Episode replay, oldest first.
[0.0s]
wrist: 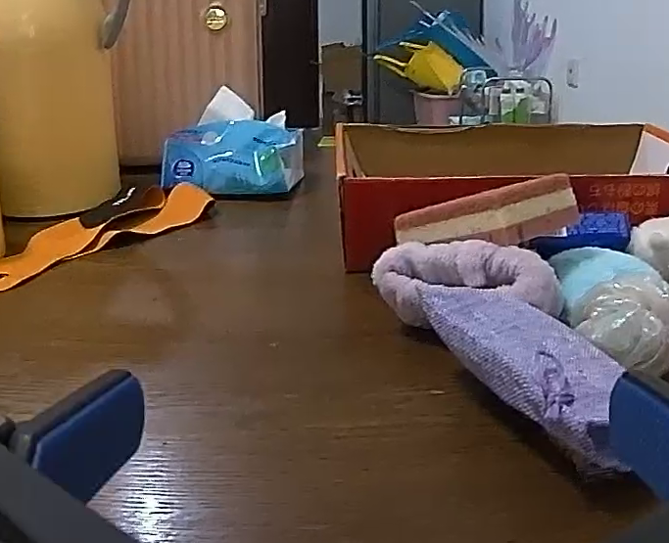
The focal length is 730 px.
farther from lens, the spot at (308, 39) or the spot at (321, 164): the spot at (308, 39)
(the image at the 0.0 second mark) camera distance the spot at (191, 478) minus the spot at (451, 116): -2549 millimeters
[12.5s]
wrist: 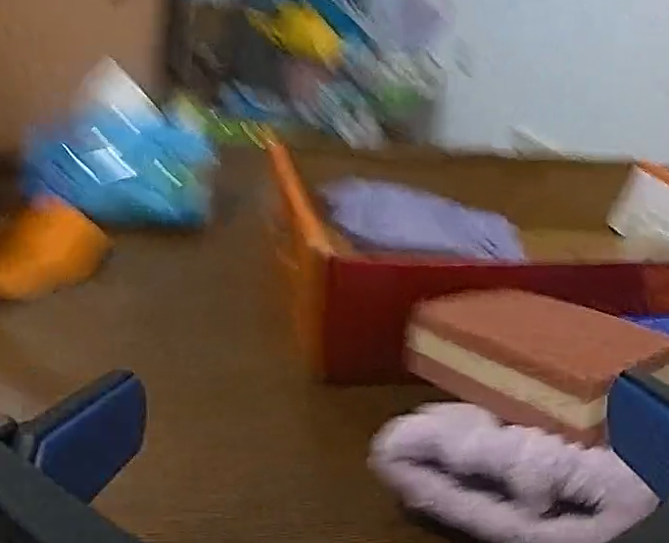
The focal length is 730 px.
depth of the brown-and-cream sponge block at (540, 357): 261 millimeters
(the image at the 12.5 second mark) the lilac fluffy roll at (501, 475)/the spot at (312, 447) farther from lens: the spot at (312, 447)
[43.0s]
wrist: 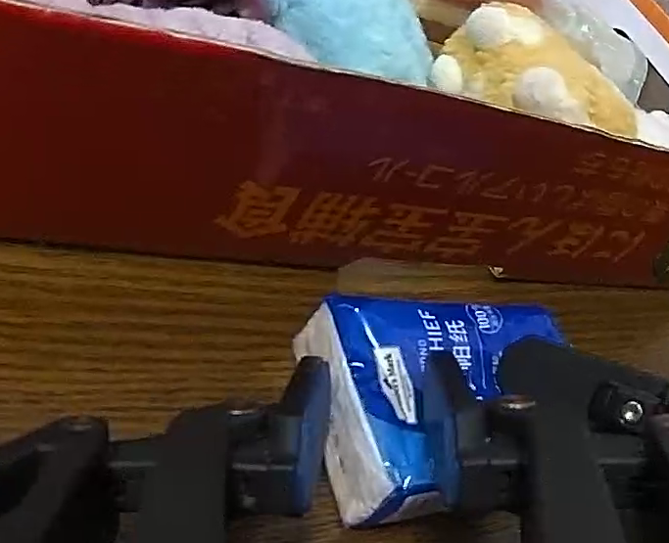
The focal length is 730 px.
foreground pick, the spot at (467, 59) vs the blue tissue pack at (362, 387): the blue tissue pack at (362, 387)
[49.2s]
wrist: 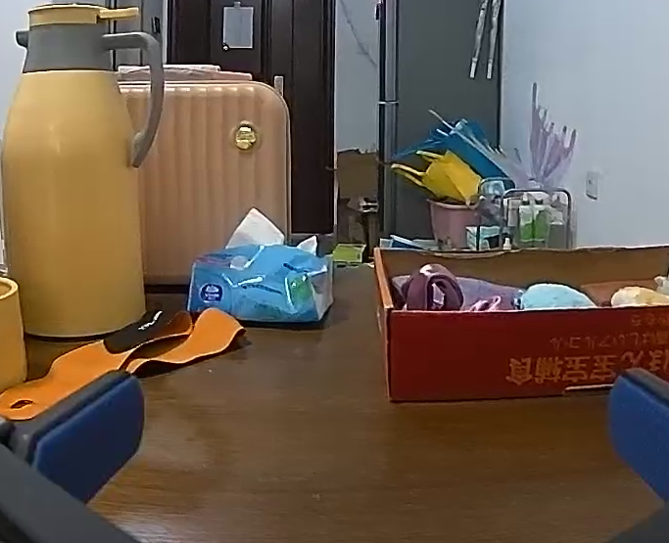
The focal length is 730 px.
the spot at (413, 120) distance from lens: 3342 millimeters
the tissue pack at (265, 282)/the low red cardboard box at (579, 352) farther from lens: the tissue pack
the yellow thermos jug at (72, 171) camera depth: 630 millimeters
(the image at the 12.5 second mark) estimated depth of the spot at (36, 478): 82 millimeters
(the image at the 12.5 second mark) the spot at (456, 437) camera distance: 251 millimeters
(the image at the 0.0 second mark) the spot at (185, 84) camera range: 799 millimeters
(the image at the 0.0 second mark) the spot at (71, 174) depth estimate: 669 millimeters
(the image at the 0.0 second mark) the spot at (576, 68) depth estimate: 2129 millimeters
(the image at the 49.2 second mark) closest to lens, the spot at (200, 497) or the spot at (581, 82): the spot at (200, 497)
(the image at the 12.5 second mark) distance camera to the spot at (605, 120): 1412 millimeters
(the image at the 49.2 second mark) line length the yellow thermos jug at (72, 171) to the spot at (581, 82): 2021 millimeters
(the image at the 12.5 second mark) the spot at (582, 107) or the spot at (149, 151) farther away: the spot at (582, 107)
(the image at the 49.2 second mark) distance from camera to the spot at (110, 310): 671 millimeters
